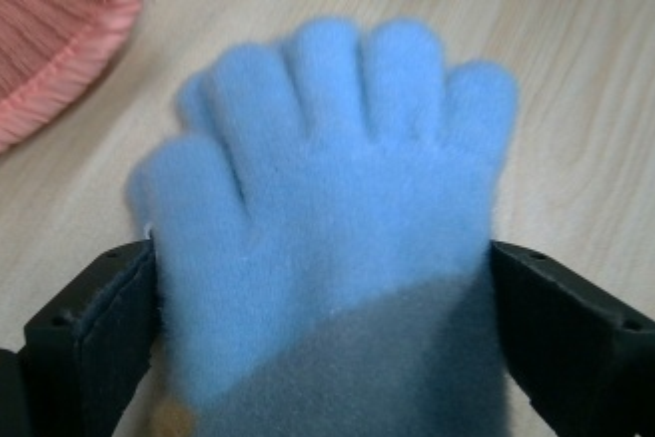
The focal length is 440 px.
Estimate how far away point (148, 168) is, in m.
0.094
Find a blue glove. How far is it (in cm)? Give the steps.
Position in the image: (326, 230)
Edge pixels: (157, 249), (486, 248)
Span in pixels = √((486 − 157)² + (249 − 248)²) = 329 px
True span ≈ 6.8 cm
Depth = focal length × true span ÷ span in pixels = 440 × 6.8 ÷ 329 = 9.1 cm
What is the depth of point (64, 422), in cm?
6.3
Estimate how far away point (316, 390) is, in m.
0.075
